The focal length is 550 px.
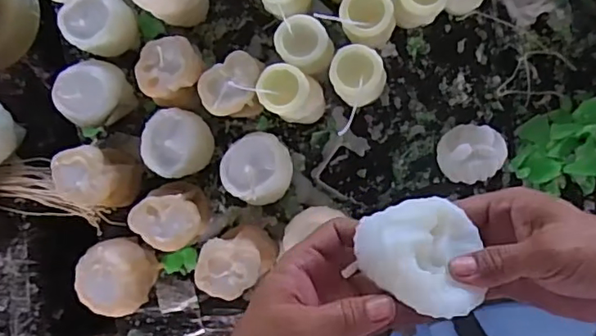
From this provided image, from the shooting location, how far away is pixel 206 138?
2.079 feet

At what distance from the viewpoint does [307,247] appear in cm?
38.0

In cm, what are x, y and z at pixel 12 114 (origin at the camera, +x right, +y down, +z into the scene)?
(-35.2, -6.8, 70.2)

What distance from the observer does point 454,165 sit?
0.583m

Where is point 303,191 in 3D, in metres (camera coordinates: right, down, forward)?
(0.007, 0.027, 0.653)

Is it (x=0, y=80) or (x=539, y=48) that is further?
(x=0, y=80)

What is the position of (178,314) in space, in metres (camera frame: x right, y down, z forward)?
(-0.141, 0.174, 0.682)

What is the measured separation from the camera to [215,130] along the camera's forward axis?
25.90 inches

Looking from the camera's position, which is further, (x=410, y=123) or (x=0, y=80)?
(x=0, y=80)

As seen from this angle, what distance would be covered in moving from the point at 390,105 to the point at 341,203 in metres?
0.129

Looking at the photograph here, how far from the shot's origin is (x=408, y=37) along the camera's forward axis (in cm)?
64.1

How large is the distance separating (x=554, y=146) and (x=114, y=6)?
20.40 inches

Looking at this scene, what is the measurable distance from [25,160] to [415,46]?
50.5 cm

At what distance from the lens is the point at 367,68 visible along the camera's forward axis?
54.1cm

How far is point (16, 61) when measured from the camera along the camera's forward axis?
0.700m

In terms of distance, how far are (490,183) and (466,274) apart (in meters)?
0.285

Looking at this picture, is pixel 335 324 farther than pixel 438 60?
No

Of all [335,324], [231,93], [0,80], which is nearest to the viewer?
[335,324]

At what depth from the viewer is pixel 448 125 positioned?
2.059 feet

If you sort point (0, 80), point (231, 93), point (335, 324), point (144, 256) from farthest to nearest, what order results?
point (0, 80), point (144, 256), point (231, 93), point (335, 324)

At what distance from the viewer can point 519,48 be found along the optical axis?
2.021 feet

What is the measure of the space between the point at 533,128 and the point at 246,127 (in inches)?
13.15

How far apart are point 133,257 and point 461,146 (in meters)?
0.377
